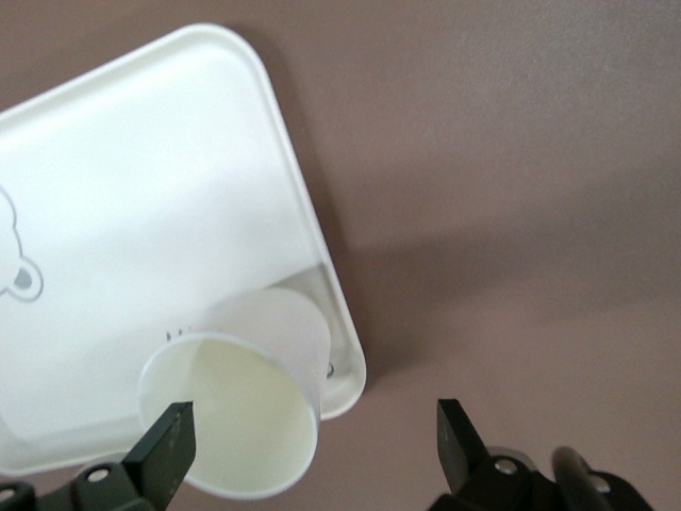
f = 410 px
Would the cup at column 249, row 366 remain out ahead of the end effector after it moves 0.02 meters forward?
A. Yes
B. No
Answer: A
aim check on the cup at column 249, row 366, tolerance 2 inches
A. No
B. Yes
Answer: B
